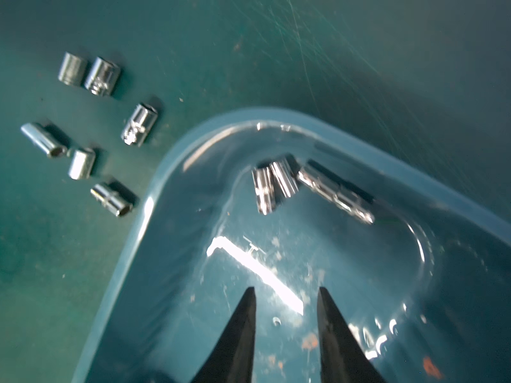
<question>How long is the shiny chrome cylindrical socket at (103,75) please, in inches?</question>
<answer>Looks like 0.9 inches.</answer>
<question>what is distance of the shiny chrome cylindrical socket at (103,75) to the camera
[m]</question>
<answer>0.143 metres from the camera.</answer>
